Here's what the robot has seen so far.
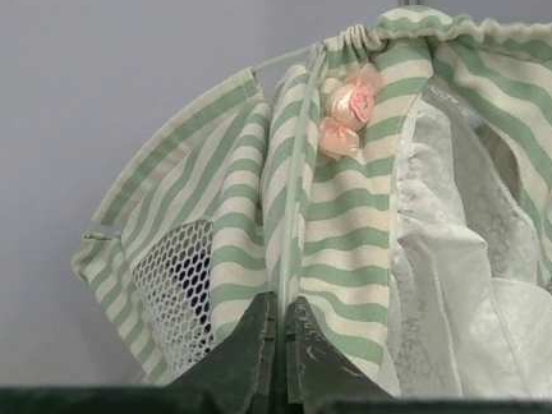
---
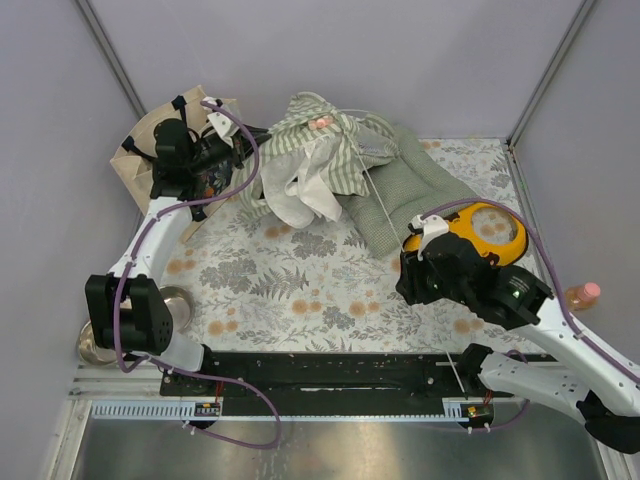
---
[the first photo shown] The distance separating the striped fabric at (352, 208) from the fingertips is 6.7 centimeters.
